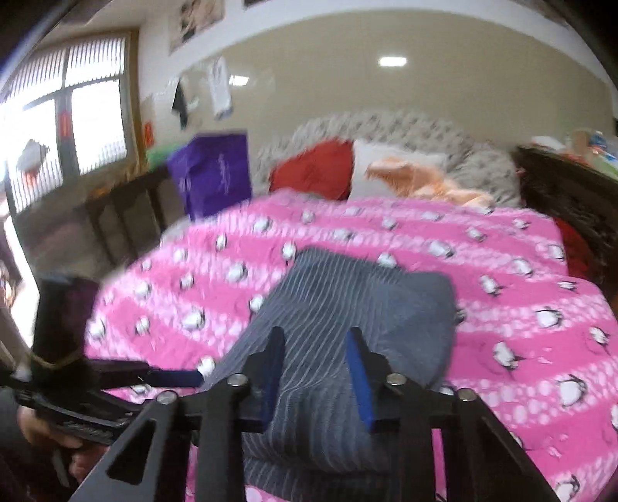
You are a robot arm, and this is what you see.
**Give me the depth of the surface at <238, 106>.**
1.34 metres

**What depth would a depth sensor at the camera report for the surface at <372, 211>?**
0.55 metres

**From the camera, how far is the surface at <244, 211>?**
0.59 metres

**What's farther from the viewpoint: the surface at <137, 187> or the surface at <226, 338>?**
the surface at <137, 187>

**Please tell me the depth of the surface at <258, 156> as seen from the camera.**
1.18 metres

**Let me know the depth of the surface at <357, 99>.**
0.99 metres

